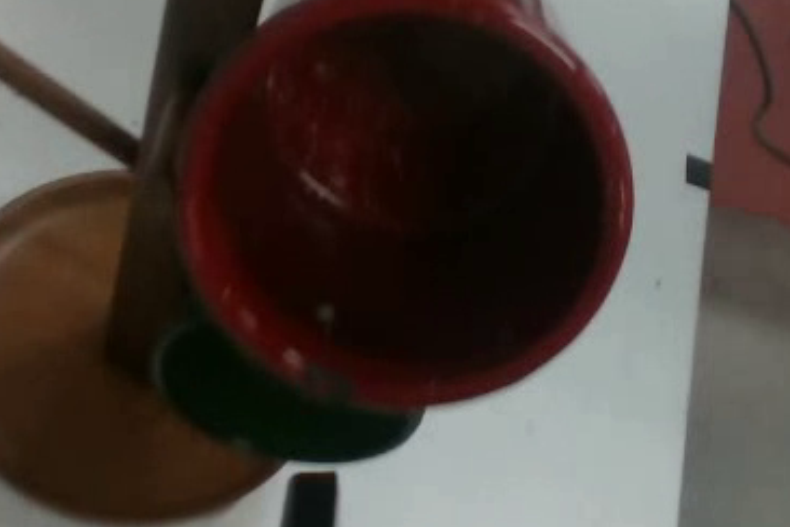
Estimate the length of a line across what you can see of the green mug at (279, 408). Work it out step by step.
True span ≈ 8.3 cm
Edge pixels: (153, 354), (381, 452)
Apparent span = √((381 - 153)² + (452 - 354)²) = 248 px
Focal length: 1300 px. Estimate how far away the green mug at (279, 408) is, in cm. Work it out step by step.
Distance from the camera = focal length × true span / apparent span = 1300 × 8.3 / 248 = 43.5 cm
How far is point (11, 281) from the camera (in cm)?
50.7
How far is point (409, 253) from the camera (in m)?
0.371
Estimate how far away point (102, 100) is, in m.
0.569
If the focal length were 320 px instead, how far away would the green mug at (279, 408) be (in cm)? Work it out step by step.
Distance from the camera = focal length × true span / apparent span = 320 × 8.3 / 248 = 10.7 cm
